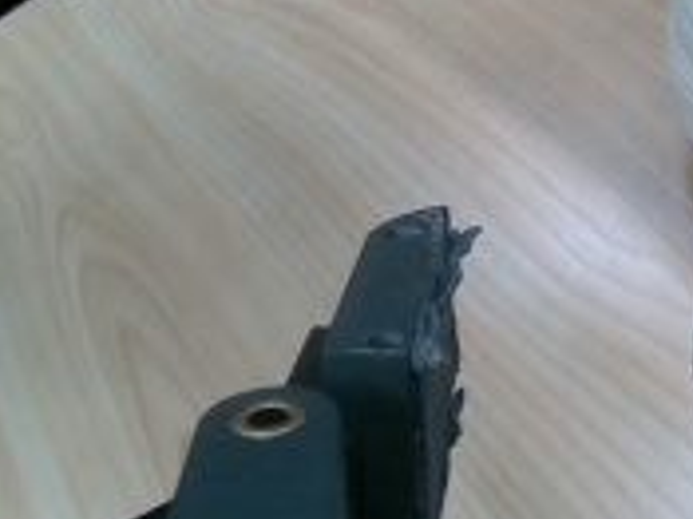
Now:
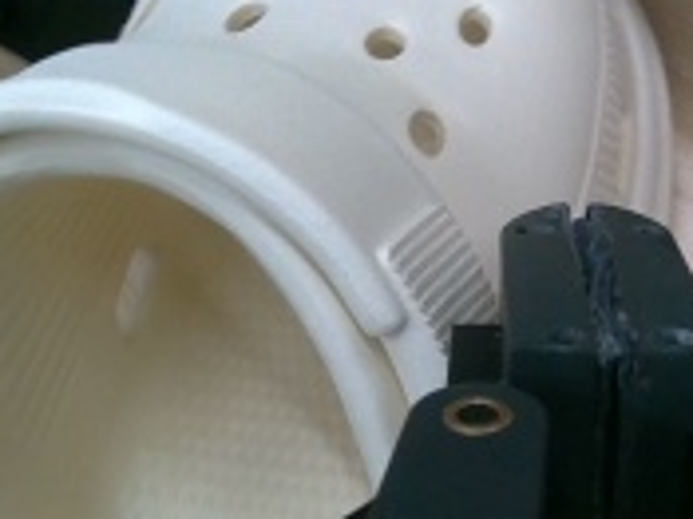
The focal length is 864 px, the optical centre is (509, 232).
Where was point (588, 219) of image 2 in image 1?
moved
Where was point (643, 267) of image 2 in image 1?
on the gripper
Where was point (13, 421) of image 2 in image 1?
out of view
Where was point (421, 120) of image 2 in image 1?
out of view
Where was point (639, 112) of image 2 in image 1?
out of view
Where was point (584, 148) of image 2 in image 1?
out of view
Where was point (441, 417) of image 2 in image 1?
on the gripper
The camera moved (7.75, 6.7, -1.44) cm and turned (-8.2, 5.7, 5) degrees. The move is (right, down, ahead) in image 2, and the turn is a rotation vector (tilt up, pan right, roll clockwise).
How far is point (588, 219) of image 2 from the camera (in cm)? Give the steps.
In image 1: it moved, so can't triangulate
Estimated depth ≈ 11.0 cm
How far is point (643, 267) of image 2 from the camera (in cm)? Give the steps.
In image 1: it moves with the camera, so can't triangulate
Estimated depth ≈ 9.1 cm
